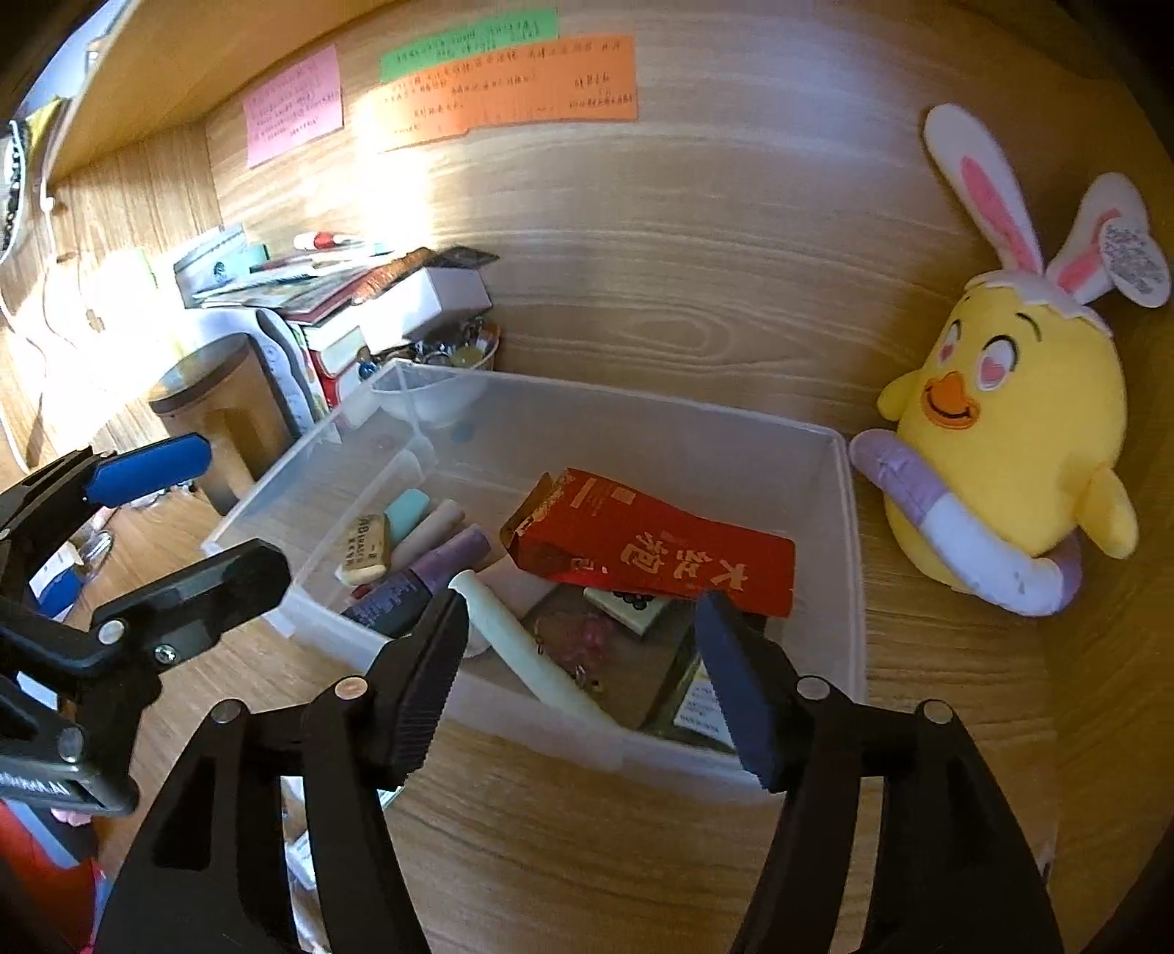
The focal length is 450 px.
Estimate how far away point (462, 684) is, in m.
0.116
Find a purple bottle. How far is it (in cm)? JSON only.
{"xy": [434, 576], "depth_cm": 20.4}
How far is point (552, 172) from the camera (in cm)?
25.0
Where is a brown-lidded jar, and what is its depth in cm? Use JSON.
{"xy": [213, 411], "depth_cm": 21.4}
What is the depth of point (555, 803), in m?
0.148
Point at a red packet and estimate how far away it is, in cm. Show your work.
Location: (654, 543)
Endpoints: (511, 515), (795, 566)
Size in the image = sqrt((795 - 511)^2 + (566 - 515)^2) = 289 px
Physical size: about 13.5 cm
Depth = focal length * physical size / size in the image = 450 * 13.5 / 289 = 21.0 cm
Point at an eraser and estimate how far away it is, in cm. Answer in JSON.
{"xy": [365, 547], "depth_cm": 21.0}
